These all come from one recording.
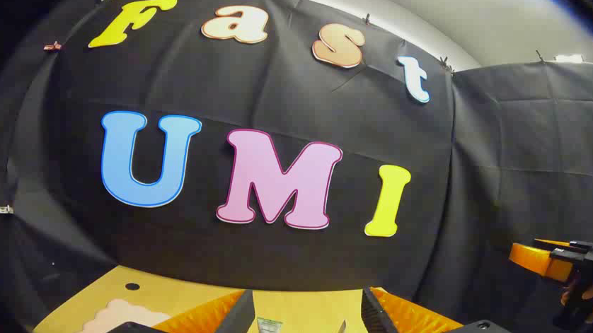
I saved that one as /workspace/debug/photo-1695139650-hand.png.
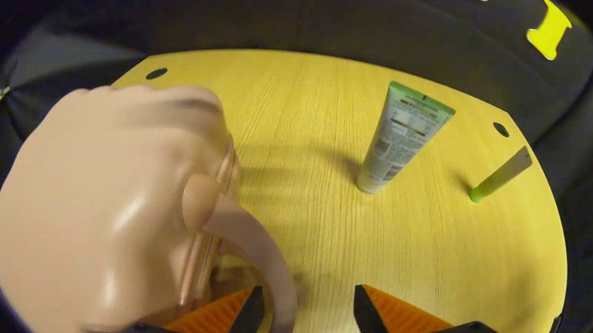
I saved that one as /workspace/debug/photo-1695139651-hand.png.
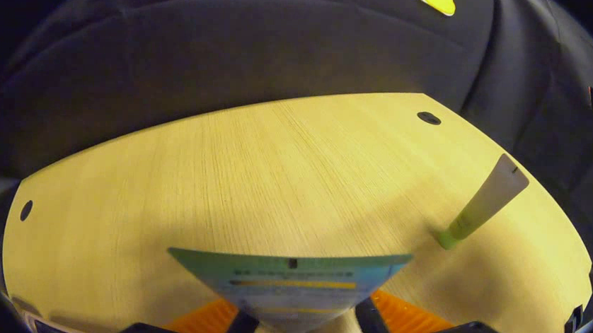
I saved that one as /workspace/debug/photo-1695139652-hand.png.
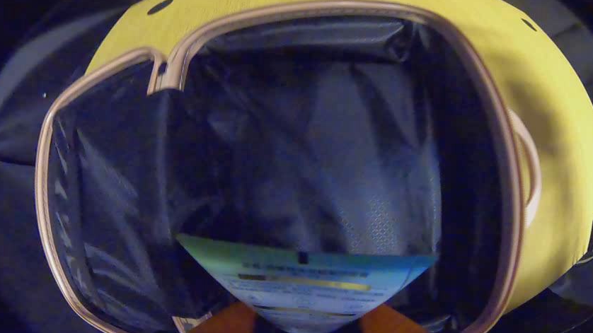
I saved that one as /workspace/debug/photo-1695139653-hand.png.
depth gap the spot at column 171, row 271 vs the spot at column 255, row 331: 32 millimeters
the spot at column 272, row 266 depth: 58 millimeters
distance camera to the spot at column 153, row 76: 147 millimeters
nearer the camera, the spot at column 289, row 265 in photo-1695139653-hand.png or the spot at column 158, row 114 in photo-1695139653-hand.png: the spot at column 289, row 265 in photo-1695139653-hand.png
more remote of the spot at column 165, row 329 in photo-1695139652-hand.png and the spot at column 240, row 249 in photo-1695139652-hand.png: the spot at column 240, row 249 in photo-1695139652-hand.png
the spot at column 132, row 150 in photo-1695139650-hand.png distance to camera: 605 millimeters
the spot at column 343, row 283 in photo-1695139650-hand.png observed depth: 773 millimeters
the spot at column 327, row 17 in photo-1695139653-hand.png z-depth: 150 millimeters
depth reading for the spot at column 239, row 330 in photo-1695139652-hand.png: 79 millimeters
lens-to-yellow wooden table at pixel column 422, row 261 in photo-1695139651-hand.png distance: 233 millimeters
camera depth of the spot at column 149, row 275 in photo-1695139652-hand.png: 163 millimeters
